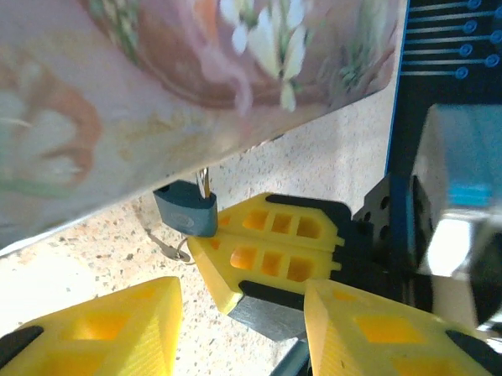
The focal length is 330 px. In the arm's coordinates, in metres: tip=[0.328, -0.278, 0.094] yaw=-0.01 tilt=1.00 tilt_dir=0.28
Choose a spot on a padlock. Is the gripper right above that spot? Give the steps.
Padlock: pixel (186, 204)
Spot straight below the gripper: (85, 229)
Error right in the picture ~ 0.017 m
Error up in the picture ~ 0.015 m
Picture right, in the arm's axes = (cos(yaw), sin(yaw)) = (cos(-0.01), sin(-0.01)) = (1.000, -0.010)
Picture up, in the arm's axes = (-sin(yaw), cos(yaw)) = (0.010, 1.000)
Move = error right * picture right + error up * picture up = 0.017 * (1.000, -0.010) + 0.015 * (0.010, 1.000) = (0.017, 0.015) m
Goal = tip + move = (0.328, -0.278) + (0.017, 0.015) = (0.345, -0.263) m
Distance to move = sqrt(0.017**2 + 0.015**2) = 0.023 m
Lined up (within 0.02 m)? 0.023 >= 0.02, so no
